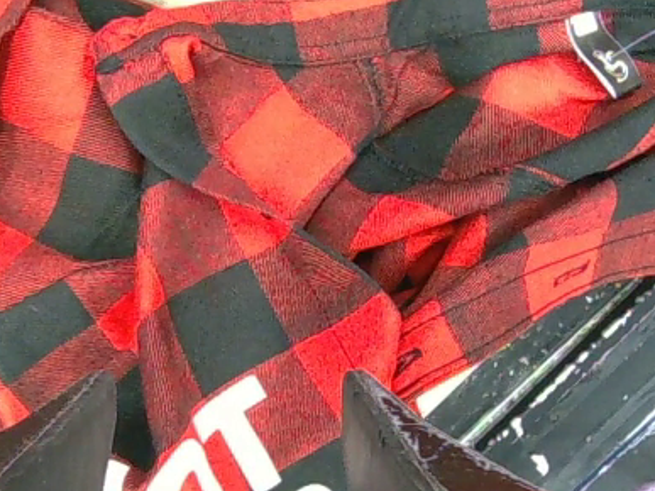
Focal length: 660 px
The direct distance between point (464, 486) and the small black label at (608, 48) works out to 22.2 cm.
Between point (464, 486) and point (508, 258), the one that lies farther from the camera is point (508, 258).
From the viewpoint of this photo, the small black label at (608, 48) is 25.9 cm away.
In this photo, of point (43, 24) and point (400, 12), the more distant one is point (400, 12).
